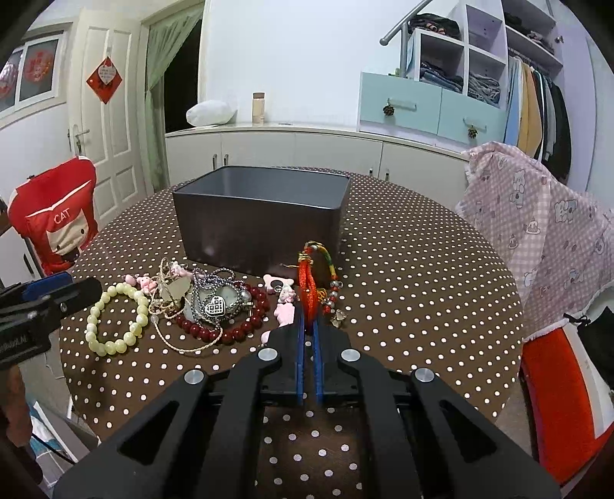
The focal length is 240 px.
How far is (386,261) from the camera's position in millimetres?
222

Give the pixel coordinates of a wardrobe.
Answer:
(499, 77)

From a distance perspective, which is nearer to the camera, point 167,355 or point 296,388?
point 296,388

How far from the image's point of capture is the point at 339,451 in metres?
0.08

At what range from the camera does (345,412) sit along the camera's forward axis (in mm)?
104

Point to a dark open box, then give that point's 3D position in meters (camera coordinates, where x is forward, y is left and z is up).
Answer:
(261, 218), at (0.164, 0.032, 0.022)

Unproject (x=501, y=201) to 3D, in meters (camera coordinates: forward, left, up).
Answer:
(0.647, -0.724, 0.183)

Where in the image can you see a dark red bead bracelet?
(230, 334)

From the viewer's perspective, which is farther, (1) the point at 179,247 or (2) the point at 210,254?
(1) the point at 179,247

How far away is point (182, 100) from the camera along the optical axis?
1730 millimetres

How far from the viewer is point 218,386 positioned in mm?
66

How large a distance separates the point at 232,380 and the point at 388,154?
1001mm

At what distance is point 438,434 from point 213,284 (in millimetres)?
162

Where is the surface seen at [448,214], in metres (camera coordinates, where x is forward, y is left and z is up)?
(0.339, -0.234, 0.060)

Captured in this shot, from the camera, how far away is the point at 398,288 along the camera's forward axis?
0.619ft

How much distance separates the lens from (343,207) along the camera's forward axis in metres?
0.17

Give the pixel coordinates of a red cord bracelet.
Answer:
(309,284)

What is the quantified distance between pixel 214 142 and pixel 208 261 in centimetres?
104.6

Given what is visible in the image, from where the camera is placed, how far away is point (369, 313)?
165 millimetres

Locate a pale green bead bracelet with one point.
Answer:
(114, 318)

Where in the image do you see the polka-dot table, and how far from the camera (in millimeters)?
[422,268], 213 millimeters

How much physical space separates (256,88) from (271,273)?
4.947 ft

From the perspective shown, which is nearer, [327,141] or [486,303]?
[486,303]
